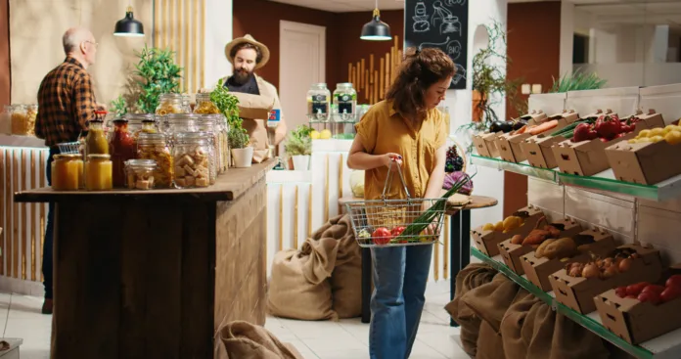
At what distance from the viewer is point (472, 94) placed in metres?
6.53

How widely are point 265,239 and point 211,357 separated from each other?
108 inches

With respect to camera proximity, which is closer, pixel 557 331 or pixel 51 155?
pixel 557 331

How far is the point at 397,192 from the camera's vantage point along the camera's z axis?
3.76 metres

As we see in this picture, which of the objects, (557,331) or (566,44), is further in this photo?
(566,44)

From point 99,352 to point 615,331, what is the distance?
163 centimetres

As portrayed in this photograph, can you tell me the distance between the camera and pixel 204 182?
9.07ft

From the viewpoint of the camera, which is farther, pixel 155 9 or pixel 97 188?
pixel 155 9

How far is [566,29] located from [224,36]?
4777mm

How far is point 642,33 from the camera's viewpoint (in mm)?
10328

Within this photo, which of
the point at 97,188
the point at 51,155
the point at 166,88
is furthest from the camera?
the point at 166,88

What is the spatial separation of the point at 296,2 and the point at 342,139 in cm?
627

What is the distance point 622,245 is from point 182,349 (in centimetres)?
171

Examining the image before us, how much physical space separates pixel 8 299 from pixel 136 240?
3793 mm

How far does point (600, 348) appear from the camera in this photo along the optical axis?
3008 millimetres

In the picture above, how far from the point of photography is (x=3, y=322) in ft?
17.2

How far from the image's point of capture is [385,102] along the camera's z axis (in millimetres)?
3816

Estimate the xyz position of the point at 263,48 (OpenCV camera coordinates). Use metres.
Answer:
(-0.56, -0.96, 6.11)

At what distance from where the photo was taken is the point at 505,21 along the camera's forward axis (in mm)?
6797

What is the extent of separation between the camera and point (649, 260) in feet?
9.34

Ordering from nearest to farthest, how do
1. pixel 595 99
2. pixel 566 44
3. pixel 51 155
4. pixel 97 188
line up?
pixel 97 188 → pixel 595 99 → pixel 51 155 → pixel 566 44

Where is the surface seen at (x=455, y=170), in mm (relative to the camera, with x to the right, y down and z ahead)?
(709, -54, 5148)

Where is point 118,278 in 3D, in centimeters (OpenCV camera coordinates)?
(-71, 32, 268)
